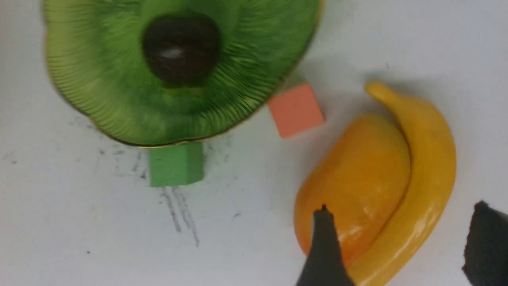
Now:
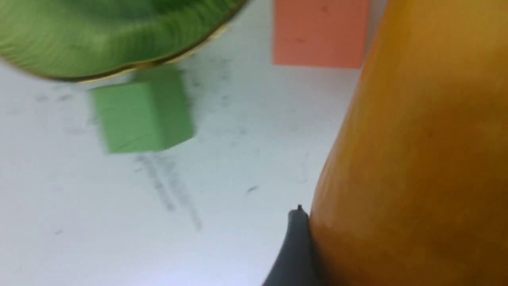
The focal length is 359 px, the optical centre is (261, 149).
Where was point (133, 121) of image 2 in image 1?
[171, 167]
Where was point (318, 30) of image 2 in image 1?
[281, 123]
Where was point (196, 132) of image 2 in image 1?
[205, 177]
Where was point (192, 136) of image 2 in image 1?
[202, 179]
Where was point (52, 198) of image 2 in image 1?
[92, 222]
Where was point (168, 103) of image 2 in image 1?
[192, 157]
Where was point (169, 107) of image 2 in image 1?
[192, 160]
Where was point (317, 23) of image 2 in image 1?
[280, 120]
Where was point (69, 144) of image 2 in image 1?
[114, 183]
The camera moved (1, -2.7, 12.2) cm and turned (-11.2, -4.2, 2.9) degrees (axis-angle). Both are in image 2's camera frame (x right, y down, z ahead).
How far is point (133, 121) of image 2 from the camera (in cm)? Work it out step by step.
Match in image 1: (171, 167)
Lens distortion: small
Corrected for the turn = (171, 167) rotated by (11.2, 4.2, -2.9) degrees = (197, 101)
Disparity in x = 197 − 133 = 64 px
Pixels from centre = 197 − 261 = -64 px
Depth = (focal length × move right − pixels from centre × move ahead) / disparity = (359 × 1 − (-64) × 12.2) / 64 = (359 − (-780.8)) / 64 = 1139.8 / 64 = 17.8 cm
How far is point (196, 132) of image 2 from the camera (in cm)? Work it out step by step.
Match in image 1: (205, 177)
Lens distortion: small
Corrected for the turn = (205, 177) rotated by (11.2, 4.2, -2.9) degrees = (231, 109)
Disparity in x = 231 − 196 = 35 px
Pixels from centre = 231 − 261 = -30 px
Depth = (focal length × move right − pixels from centre × move ahead) / disparity = (359 × 1 − (-30) × 12.2) / 35 = (359 − (-366)) / 35 = 725 / 35 = 20.7 cm
